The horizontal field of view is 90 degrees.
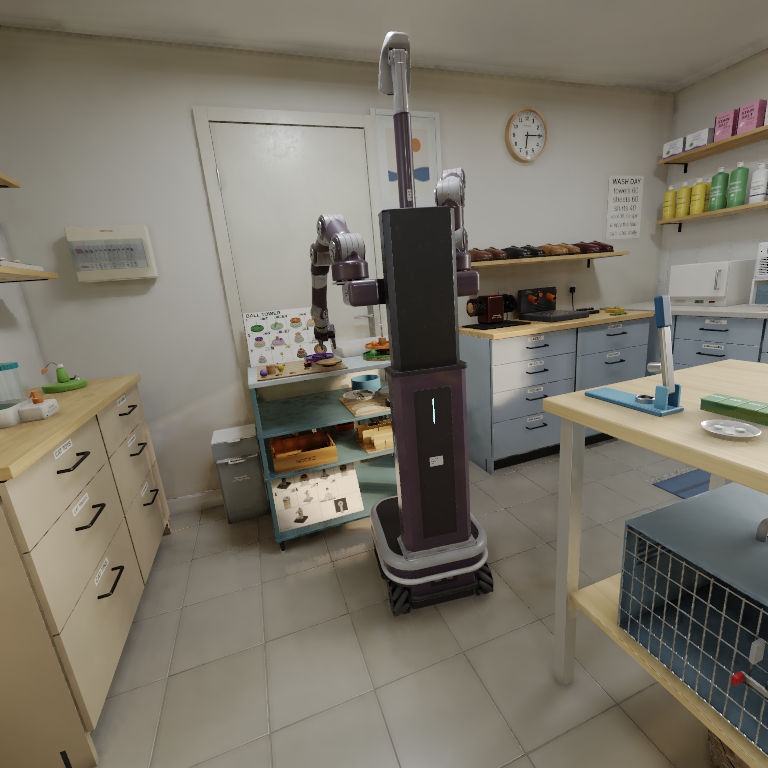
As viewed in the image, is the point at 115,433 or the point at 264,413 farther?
the point at 264,413

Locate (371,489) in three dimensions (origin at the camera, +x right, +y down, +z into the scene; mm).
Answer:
(-70, 587, 2141)

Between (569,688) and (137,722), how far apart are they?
1254 millimetres

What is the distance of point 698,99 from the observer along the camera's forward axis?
8.625ft

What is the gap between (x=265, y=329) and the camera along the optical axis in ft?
6.624

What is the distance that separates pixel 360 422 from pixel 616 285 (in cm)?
225.1

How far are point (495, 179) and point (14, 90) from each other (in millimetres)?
2410

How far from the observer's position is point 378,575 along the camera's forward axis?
1603 mm

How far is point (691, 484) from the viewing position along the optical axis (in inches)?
80.44

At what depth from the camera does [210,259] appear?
199.8 cm

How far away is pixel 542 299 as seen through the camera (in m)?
2.628

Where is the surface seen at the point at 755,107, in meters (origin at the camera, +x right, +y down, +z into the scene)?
(2.115, -1.575, 2.190)

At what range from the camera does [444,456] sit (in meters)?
1.266

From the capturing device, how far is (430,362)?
1201 mm

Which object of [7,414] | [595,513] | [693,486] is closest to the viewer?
[7,414]

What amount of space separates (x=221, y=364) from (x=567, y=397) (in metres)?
1.793

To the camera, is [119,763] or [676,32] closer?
[119,763]

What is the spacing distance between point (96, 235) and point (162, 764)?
1980 millimetres

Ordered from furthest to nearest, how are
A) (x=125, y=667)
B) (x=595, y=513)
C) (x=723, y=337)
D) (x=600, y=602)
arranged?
(x=723, y=337)
(x=595, y=513)
(x=125, y=667)
(x=600, y=602)

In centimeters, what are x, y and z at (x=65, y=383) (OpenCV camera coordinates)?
(-129.6, -0.2, 156.4)

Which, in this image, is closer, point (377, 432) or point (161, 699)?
point (161, 699)

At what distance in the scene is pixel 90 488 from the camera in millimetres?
1199

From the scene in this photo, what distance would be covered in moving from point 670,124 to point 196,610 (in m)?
4.165
